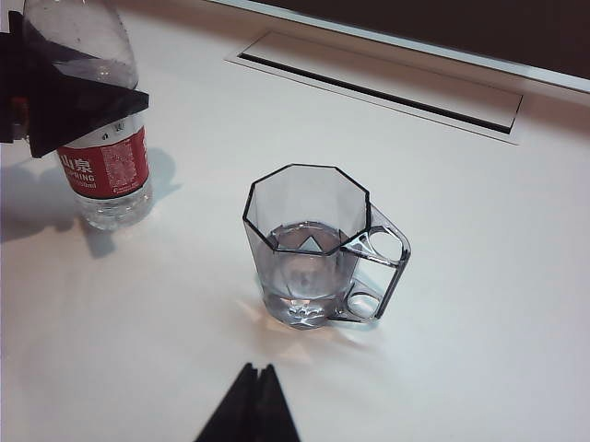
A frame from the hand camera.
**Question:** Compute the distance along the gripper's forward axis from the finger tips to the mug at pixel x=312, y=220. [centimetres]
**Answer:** About 20.4 centimetres, forward only.

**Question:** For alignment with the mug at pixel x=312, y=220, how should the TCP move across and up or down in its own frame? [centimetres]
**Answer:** Aligning the claw with the mug at pixel x=312, y=220 in the tool frame takes 1.3 centimetres to the right and 8.2 centimetres down.

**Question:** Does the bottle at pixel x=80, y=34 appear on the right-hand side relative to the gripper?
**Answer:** no

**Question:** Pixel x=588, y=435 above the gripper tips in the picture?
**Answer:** No.

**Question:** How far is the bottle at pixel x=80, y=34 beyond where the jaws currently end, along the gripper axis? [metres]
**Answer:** 0.215 metres.

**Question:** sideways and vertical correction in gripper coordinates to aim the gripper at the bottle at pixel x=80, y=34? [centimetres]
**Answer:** Go 13.0 centimetres to the left and 4.4 centimetres up.

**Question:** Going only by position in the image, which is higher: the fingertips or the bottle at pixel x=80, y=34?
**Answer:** In the image, the bottle at pixel x=80, y=34 appears higher than the fingertips.

